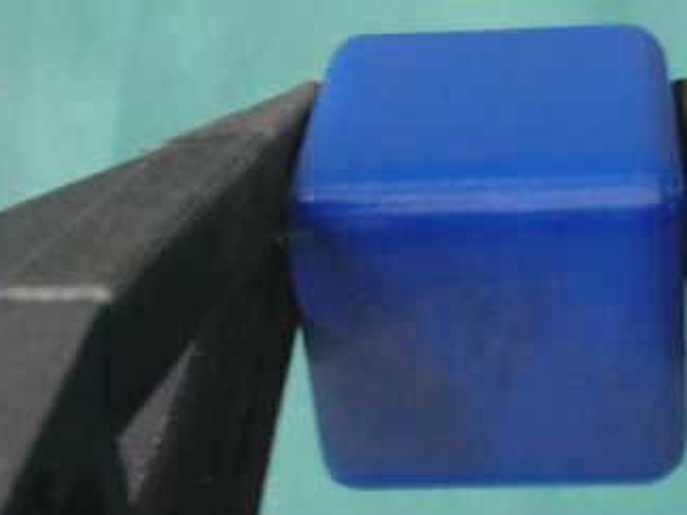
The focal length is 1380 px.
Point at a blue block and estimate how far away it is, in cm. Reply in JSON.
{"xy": [486, 187], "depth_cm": 12.1}
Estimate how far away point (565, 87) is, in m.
0.136
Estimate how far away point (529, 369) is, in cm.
12.9
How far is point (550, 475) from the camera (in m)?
0.135
